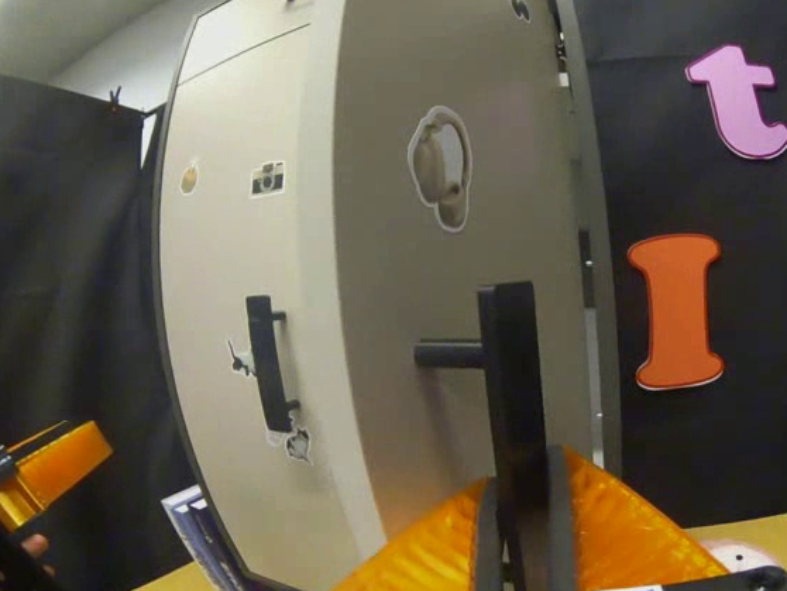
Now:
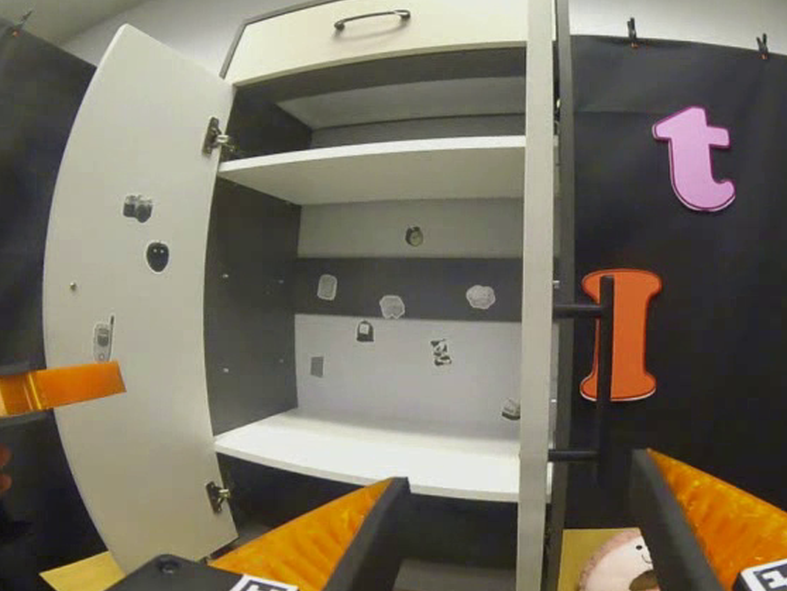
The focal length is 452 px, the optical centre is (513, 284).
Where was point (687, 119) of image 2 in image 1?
[723, 58]
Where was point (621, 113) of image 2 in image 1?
[648, 58]
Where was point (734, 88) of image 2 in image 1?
[767, 23]
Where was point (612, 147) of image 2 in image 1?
[642, 95]
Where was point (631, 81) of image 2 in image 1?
[653, 24]
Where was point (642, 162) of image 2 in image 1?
[679, 110]
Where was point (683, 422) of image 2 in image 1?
[751, 407]
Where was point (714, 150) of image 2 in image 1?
[759, 90]
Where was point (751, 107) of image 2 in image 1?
out of view
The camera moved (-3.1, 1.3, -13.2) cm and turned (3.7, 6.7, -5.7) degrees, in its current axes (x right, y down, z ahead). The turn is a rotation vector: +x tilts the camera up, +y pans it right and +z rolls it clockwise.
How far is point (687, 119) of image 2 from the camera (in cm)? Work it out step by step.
Same point in image 1: (723, 58)
Lens distortion: too large to triangulate
Estimated depth ≈ 100.3 cm
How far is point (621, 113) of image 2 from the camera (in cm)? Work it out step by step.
Same point in image 1: (648, 58)
Lens distortion: too large to triangulate
Estimated depth ≈ 102.9 cm
